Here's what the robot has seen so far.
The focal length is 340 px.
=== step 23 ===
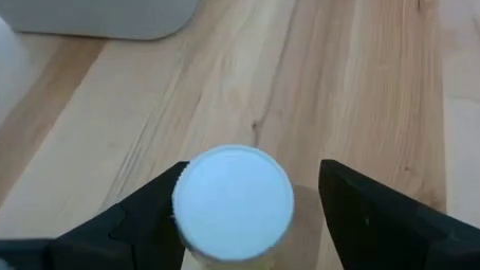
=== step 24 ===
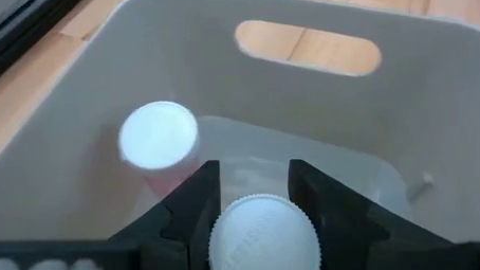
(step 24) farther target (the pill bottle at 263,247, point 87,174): point 87,174
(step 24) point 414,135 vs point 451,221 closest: point 451,221
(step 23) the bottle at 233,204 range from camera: 8.0 centimetres
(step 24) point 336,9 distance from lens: 12.3 centimetres
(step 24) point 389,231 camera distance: 6.4 centimetres
